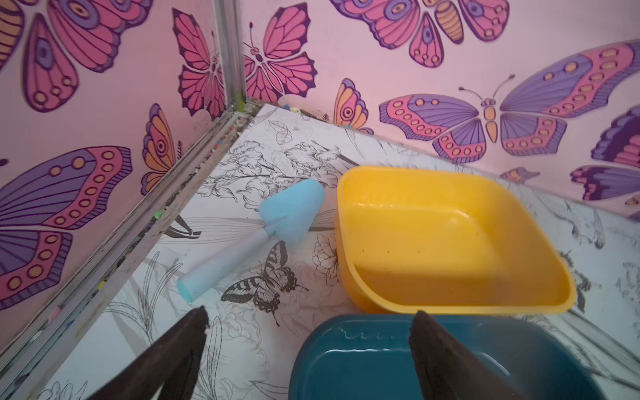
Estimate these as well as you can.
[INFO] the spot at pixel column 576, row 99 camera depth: 33 centimeters
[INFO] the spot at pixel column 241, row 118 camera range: 44 centimeters
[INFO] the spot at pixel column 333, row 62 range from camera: 40 centimeters
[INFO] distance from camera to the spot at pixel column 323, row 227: 30 centimeters
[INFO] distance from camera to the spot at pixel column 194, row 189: 32 centimeters
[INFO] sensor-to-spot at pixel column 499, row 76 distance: 34 centimeters
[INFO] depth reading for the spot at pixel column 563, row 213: 37 centimeters
